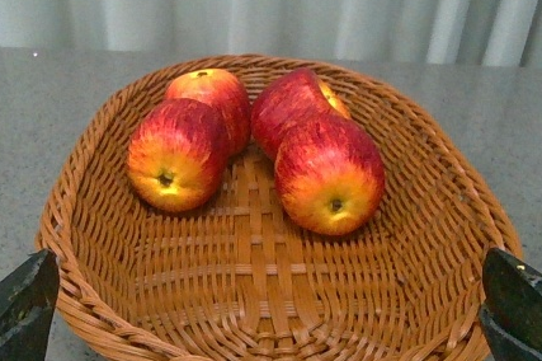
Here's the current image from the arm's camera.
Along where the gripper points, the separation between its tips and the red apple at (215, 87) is 0.260 metres.
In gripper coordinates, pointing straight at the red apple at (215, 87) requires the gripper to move down.
